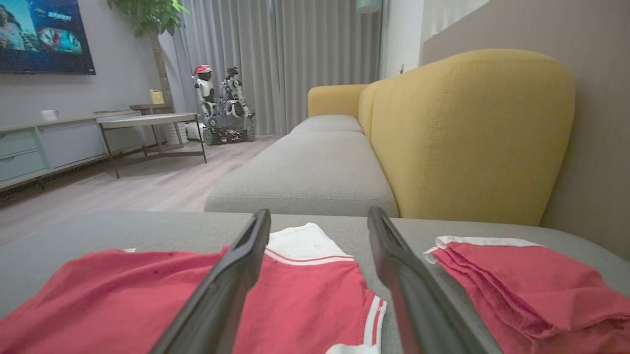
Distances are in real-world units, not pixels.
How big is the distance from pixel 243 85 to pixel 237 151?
141.5 centimetres

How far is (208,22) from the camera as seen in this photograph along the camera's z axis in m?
3.396

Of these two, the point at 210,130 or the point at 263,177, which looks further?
the point at 210,130

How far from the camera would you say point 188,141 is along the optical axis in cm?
346.1

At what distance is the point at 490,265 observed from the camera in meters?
0.245

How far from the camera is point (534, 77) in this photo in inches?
17.41

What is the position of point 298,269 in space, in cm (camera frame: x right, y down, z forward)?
(-2.1, 9.1, 30.0)

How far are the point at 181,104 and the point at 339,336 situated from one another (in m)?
4.262

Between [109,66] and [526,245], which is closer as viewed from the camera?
[526,245]

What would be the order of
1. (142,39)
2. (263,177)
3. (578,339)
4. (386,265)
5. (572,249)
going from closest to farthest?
(386,265), (578,339), (572,249), (263,177), (142,39)

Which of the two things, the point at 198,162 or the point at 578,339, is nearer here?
the point at 578,339

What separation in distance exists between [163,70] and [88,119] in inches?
53.59

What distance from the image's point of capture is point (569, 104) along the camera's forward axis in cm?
45.0

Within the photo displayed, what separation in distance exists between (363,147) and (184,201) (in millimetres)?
1146

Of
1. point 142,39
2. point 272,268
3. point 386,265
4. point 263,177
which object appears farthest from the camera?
point 142,39

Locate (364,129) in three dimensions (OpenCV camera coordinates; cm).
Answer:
(37.0, -50.0, 180.3)

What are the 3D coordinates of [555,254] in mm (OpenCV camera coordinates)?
(290, 70, 280)

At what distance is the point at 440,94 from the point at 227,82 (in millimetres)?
3447

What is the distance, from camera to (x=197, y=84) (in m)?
3.409

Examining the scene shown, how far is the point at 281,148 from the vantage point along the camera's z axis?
43.63 inches

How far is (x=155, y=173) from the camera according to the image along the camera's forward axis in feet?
6.856

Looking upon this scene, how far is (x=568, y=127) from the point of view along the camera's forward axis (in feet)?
1.523

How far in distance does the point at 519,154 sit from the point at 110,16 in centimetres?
369.0
